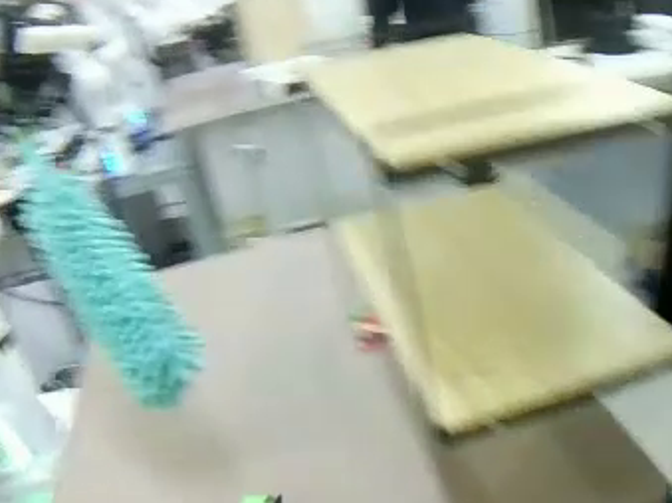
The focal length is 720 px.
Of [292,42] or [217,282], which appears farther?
[292,42]

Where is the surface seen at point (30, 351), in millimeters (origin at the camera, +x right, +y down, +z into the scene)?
(-1156, 359, 2514)

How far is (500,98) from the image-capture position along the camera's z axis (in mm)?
478

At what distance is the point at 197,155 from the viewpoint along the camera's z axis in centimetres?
257.7

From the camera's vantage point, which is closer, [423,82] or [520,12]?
[423,82]

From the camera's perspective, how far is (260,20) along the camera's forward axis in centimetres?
255.4

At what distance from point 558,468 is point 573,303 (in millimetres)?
167

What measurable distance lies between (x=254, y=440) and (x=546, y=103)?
19.42 inches

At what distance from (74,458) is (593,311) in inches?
24.03

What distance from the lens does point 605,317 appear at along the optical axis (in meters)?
0.536

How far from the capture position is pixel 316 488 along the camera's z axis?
67.1cm

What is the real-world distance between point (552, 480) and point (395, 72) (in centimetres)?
40.0

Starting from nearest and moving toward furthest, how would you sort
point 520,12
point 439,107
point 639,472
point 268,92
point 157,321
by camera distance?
point 439,107
point 639,472
point 157,321
point 268,92
point 520,12

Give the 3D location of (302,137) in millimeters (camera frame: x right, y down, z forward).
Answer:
(-193, -627, 3920)

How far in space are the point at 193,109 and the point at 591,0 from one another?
17.788 feet

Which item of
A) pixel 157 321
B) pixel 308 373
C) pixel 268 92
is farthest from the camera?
pixel 268 92

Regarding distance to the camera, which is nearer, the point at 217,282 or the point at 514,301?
the point at 514,301

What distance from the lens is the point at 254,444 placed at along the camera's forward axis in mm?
754

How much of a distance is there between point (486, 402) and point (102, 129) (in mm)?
2253

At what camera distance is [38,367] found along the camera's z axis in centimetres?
253.5

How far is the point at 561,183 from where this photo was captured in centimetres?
337.1

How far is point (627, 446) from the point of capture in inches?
24.34

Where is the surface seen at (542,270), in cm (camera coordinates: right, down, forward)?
(18.5, 1.6, 62.7)
